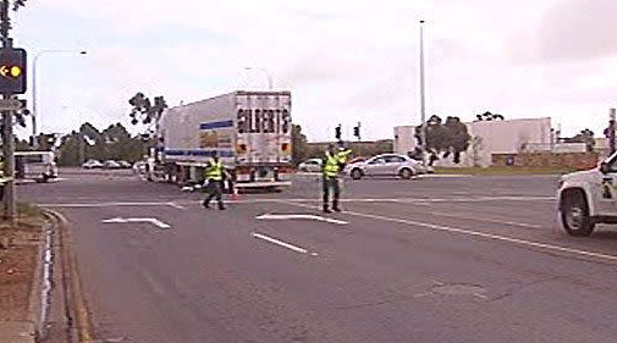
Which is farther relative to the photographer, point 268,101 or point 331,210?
point 268,101

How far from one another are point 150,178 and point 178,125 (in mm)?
11708

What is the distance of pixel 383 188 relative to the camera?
47272 millimetres

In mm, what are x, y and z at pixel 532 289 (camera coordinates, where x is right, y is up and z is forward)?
(2502, -1326, 12850)

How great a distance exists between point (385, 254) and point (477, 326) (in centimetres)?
684

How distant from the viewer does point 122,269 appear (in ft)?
52.8

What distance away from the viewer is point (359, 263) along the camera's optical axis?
1611 centimetres

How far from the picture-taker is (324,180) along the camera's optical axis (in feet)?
94.4

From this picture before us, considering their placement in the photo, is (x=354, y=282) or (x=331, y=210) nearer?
(x=354, y=282)

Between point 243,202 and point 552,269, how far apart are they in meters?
21.4

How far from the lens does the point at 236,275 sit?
14.9 meters

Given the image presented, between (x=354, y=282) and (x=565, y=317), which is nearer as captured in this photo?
(x=565, y=317)

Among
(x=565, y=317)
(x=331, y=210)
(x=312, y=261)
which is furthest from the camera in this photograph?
(x=331, y=210)

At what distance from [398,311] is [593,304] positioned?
1992 millimetres

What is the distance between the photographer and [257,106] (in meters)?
42.7

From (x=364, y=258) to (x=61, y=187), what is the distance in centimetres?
4007

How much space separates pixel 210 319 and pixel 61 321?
4.92 feet

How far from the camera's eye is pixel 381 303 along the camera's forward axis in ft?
39.4

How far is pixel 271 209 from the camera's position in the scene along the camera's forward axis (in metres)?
30.6

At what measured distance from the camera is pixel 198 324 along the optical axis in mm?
10980

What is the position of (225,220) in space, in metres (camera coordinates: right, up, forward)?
(-1.89, -1.11, 26.15)

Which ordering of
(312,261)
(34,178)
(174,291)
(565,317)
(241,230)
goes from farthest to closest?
(34,178) → (241,230) → (312,261) → (174,291) → (565,317)

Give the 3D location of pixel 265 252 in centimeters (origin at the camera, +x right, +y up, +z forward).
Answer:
(-67, -126, 1802)
